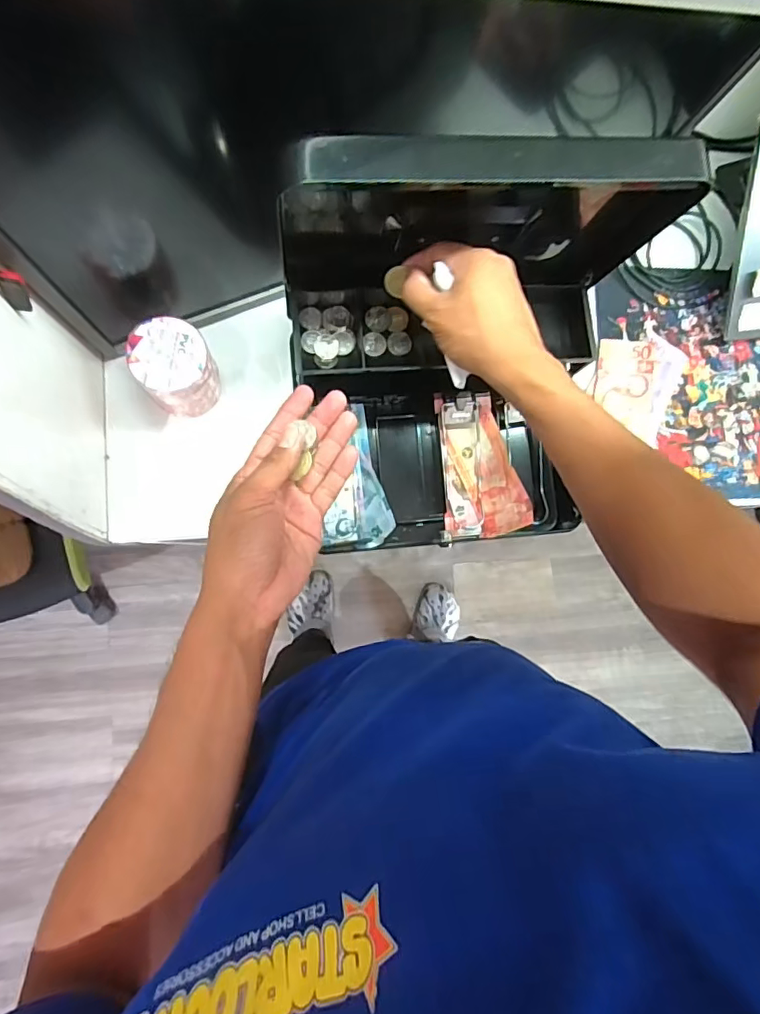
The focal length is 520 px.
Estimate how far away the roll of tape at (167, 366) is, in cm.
53.0
